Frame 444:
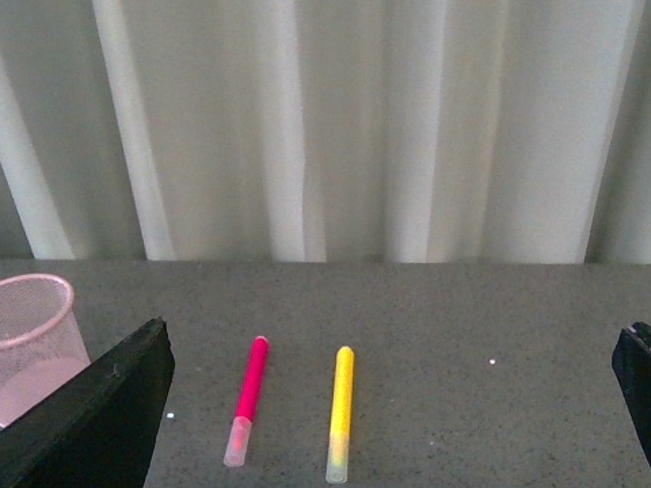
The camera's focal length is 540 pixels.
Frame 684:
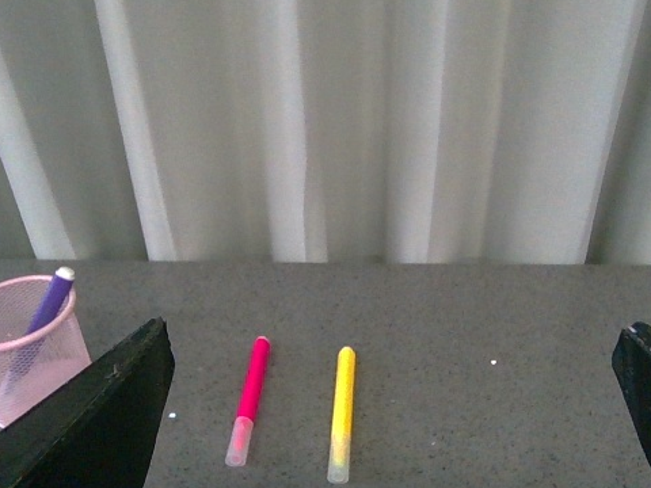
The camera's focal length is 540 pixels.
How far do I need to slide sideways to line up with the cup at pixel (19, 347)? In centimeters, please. left by 24.4 cm
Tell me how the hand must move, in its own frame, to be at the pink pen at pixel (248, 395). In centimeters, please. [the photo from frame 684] left by 8.7 cm / down by 29.1 cm / forward by 24.4 cm
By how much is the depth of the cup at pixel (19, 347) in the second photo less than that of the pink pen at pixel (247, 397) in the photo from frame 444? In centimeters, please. 6.2 cm
